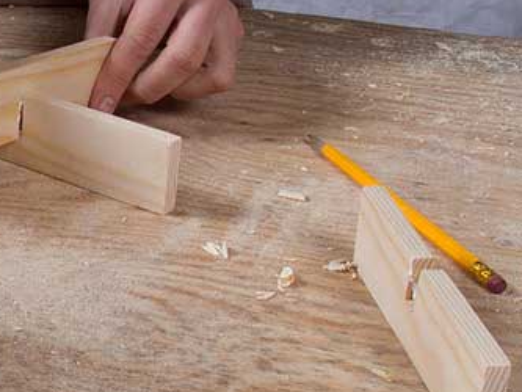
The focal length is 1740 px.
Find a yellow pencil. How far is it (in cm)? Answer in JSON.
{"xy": [416, 218], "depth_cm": 91.6}
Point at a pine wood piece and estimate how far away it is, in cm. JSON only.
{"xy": [433, 322], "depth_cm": 78.2}
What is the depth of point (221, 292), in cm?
85.7
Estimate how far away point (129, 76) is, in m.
1.023
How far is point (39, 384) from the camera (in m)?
0.783
